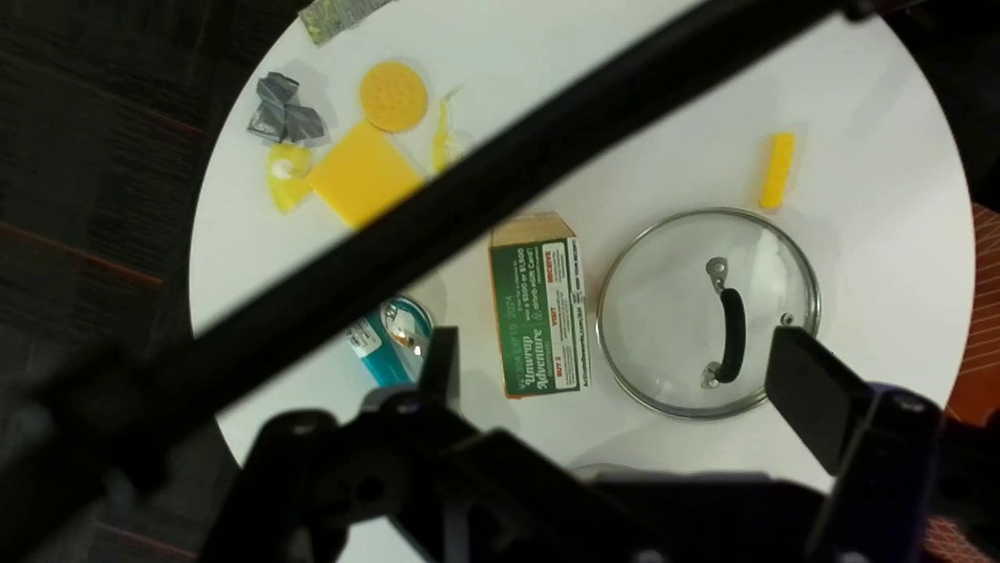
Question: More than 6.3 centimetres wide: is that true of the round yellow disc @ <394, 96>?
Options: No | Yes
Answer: No

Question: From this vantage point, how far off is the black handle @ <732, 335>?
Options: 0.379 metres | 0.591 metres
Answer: 0.379 metres

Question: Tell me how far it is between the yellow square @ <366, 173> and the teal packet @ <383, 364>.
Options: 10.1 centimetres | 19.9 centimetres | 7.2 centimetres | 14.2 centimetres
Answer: 14.2 centimetres

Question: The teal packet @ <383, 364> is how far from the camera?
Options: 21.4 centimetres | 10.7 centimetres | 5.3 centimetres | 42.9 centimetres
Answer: 42.9 centimetres

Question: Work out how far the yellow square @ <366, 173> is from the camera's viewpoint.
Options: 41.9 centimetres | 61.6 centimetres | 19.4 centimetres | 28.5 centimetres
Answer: 41.9 centimetres

